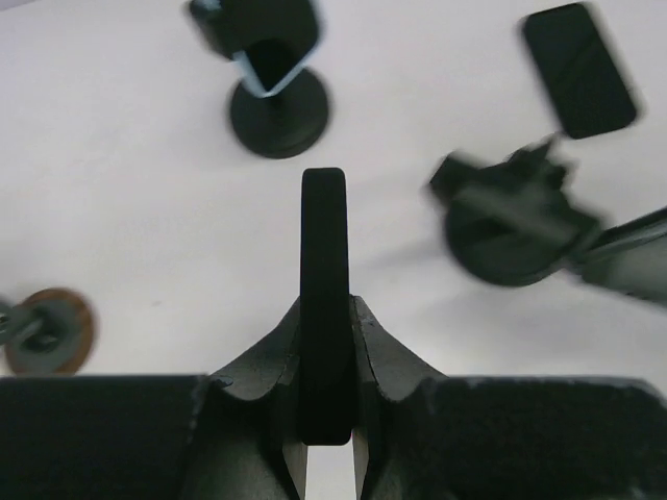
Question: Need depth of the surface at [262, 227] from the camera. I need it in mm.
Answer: 403 millimeters

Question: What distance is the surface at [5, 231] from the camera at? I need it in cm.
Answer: 42.9 centimeters

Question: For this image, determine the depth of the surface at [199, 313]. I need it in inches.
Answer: 15.2 inches

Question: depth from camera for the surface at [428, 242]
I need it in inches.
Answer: 15.1 inches

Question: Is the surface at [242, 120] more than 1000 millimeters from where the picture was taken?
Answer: nope

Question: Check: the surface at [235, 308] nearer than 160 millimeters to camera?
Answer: nope

